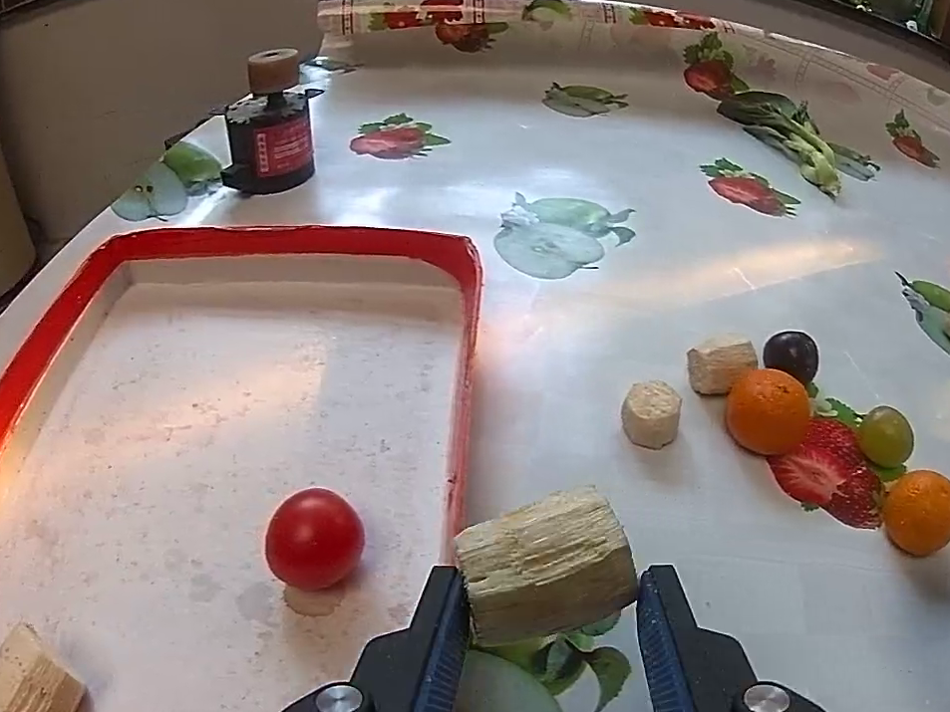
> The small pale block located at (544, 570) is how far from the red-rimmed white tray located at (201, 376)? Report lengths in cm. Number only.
19.9
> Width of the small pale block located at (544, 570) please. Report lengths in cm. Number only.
3.3
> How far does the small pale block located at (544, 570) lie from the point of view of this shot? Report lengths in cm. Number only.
11.5
